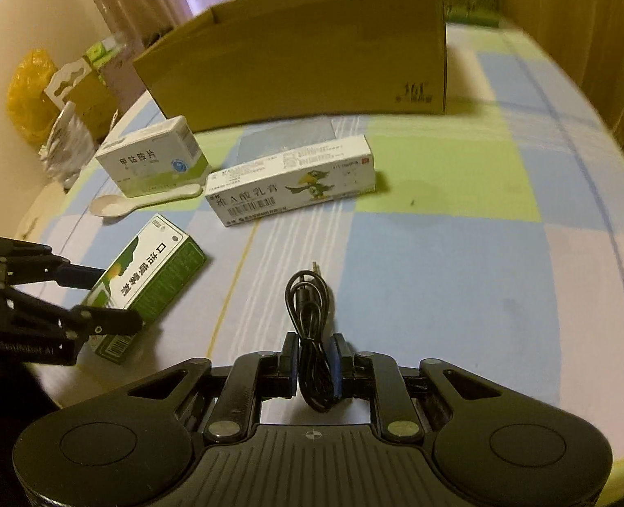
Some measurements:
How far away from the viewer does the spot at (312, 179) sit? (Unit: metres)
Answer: 0.220 metres from the camera.
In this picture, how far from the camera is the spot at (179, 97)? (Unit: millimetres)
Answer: Somewhere near 313 millimetres.
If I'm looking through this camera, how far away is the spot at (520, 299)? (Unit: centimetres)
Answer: I'd say 16.1 centimetres.
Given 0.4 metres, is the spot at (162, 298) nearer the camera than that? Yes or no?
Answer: Yes.
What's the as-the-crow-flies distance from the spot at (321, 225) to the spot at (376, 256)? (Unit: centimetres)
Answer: It's about 4.9 centimetres.
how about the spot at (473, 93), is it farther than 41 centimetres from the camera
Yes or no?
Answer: No.
